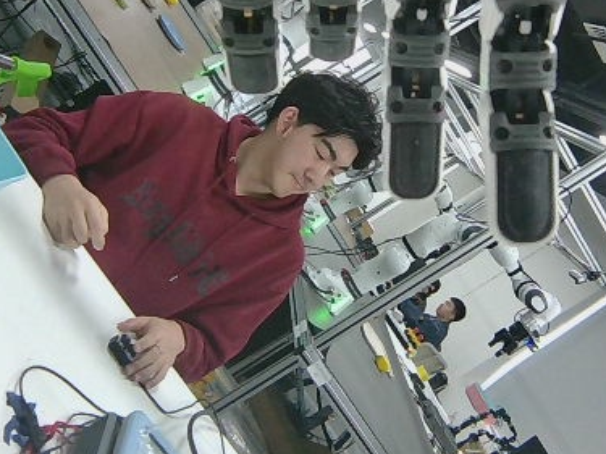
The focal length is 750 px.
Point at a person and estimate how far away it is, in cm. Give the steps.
Location: (204, 202)
Opposite edges: (185, 98), (233, 357)
Size in pixels = sqrt((233 - 185)**2 + (357 - 98)**2) = 263 px
Real size ~ 54.0 cm
Depth = focal length * real size / size in pixels = 750 * 54.0 / 263 = 154.0 cm
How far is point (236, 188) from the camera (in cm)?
150.6
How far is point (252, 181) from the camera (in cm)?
150.5
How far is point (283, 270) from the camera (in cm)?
155.2
